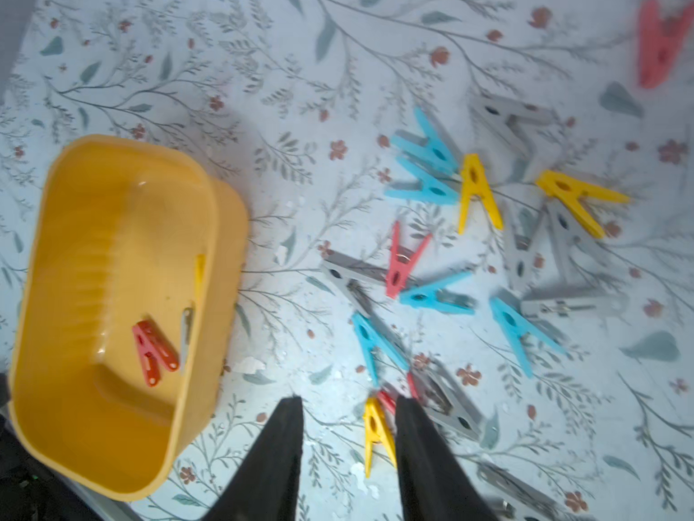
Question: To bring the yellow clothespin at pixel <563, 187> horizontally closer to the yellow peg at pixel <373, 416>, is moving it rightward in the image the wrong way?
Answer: yes

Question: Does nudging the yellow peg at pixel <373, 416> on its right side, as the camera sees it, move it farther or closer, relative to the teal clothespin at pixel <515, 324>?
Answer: farther

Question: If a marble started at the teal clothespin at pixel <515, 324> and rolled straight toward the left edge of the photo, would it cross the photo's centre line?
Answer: yes

